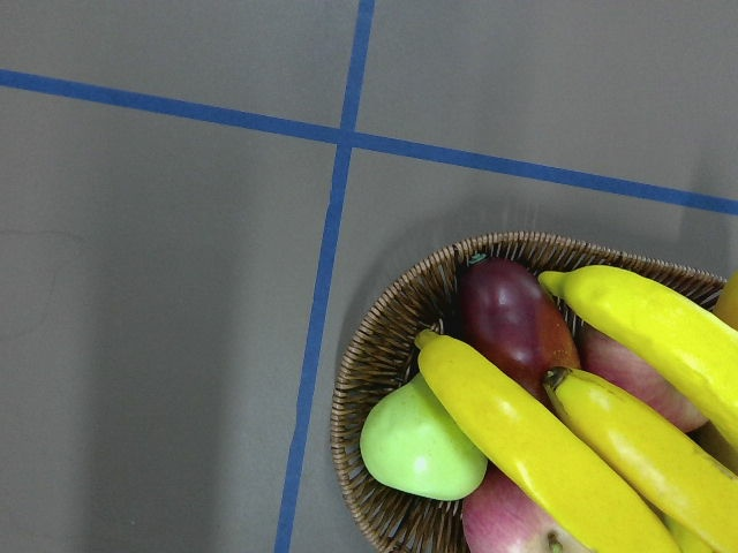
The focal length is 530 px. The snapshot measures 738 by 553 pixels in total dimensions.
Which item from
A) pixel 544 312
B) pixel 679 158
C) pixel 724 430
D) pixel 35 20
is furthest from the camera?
pixel 679 158

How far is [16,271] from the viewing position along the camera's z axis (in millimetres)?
334

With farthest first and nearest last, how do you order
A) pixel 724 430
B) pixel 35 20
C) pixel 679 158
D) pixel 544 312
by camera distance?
pixel 679 158 > pixel 35 20 > pixel 544 312 > pixel 724 430

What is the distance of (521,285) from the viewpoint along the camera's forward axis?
29.6 centimetres

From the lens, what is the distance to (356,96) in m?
0.347

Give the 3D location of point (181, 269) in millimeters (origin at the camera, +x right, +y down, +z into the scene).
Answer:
(-121, -3, 344)

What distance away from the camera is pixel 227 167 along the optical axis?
13.49 inches

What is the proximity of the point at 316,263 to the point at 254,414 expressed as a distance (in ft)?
0.356

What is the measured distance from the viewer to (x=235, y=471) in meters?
0.354

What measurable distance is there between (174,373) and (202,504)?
90mm

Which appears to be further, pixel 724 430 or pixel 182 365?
pixel 182 365

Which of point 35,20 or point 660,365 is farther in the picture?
point 35,20

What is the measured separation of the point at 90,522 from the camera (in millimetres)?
348

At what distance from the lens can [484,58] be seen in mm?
354

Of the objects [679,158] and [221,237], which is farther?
[679,158]

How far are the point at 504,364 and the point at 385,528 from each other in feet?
0.437

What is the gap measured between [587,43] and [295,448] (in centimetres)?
33.7

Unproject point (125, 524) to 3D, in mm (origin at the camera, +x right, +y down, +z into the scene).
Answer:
(-161, 165, 350)

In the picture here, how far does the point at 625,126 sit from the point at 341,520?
33.3 centimetres

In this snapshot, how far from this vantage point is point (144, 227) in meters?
0.340

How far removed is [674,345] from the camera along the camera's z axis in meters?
0.253

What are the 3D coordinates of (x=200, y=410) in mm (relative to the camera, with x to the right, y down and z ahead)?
(-111, 90, 350)

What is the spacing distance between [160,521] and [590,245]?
327mm
